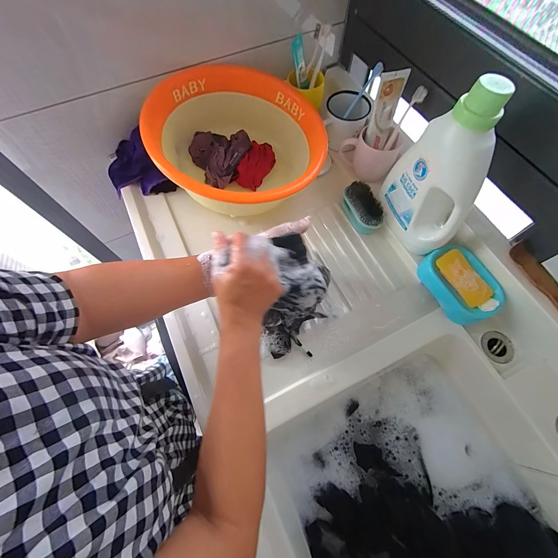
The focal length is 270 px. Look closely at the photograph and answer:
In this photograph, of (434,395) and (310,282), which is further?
(434,395)

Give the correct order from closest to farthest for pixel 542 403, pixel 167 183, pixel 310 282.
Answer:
pixel 310 282
pixel 542 403
pixel 167 183

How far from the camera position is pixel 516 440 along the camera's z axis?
1.552ft

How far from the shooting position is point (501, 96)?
1.134 feet

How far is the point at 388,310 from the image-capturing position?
526mm

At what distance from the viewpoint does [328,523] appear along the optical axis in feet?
1.538

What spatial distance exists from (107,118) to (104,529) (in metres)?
0.684

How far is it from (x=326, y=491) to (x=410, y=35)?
0.963 metres

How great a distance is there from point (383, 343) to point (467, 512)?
0.323m

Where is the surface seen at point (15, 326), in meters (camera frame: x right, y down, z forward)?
(-0.236, 0.042, 0.245)

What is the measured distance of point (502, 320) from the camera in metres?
0.525

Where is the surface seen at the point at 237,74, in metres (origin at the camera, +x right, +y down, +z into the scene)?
(-0.088, -0.435, 0.585)

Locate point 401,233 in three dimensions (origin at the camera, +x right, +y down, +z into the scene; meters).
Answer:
(0.243, -0.090, 0.545)

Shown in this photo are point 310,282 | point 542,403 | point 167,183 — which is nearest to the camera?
point 310,282

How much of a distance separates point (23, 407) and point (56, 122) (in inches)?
23.15

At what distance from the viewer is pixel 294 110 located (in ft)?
1.992

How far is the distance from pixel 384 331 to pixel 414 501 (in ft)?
0.988

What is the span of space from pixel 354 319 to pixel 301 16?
0.670 metres

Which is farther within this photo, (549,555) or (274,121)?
(274,121)

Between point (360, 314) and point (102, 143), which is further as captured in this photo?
point (102, 143)

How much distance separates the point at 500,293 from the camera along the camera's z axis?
1.583 ft

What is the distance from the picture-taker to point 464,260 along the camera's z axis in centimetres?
50.6

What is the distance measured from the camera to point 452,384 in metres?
0.536
